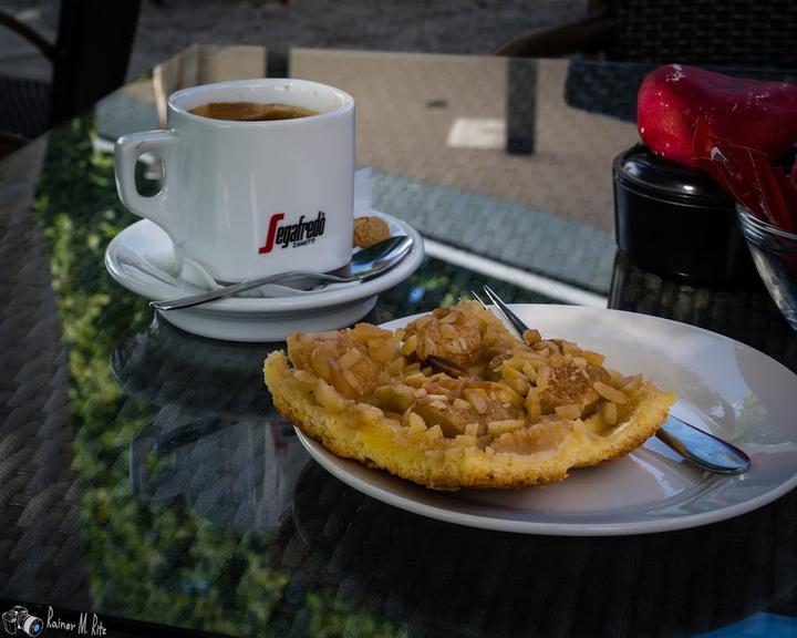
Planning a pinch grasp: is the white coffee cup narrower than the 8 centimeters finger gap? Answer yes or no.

no

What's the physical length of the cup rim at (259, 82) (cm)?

8.5 centimeters

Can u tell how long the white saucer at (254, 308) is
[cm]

13.2 centimeters

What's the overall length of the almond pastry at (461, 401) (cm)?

14.8 centimeters

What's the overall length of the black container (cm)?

8.7 centimeters

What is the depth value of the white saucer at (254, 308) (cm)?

76.8 centimeters

